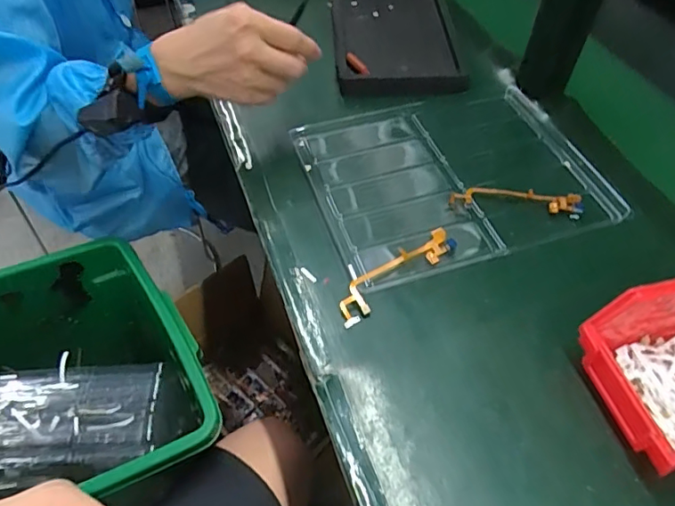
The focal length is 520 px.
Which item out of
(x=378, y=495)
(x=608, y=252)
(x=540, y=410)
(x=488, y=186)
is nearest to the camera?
(x=378, y=495)

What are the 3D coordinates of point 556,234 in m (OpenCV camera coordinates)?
(0.205, -0.017, 0.487)

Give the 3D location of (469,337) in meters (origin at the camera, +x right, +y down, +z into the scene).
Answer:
(0.107, 0.068, 0.419)

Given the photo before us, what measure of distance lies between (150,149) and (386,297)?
571mm

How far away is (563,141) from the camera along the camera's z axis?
1.899ft

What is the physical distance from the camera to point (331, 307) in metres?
0.430

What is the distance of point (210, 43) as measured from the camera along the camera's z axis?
48.5 cm

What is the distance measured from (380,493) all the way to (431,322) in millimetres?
140

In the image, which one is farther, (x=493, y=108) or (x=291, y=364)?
(x=291, y=364)

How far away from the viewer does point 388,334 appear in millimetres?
415

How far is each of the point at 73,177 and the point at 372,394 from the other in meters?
0.461

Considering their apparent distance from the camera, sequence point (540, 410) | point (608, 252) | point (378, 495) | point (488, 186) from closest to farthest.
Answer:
point (378, 495)
point (540, 410)
point (608, 252)
point (488, 186)

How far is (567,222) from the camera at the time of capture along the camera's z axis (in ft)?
1.626

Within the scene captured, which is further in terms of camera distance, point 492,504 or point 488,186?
point 488,186

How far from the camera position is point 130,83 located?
0.509m

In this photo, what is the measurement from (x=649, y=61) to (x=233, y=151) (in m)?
0.479

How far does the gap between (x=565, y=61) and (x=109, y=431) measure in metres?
0.650

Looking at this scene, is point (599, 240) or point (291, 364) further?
point (291, 364)

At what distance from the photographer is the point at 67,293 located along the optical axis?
2.185ft

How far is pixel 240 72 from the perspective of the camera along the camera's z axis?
480mm

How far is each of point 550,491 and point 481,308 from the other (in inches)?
5.69

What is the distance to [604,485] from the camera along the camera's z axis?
0.350 metres

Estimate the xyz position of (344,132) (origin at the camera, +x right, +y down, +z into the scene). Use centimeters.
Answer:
(0.7, -13.4, 57.8)
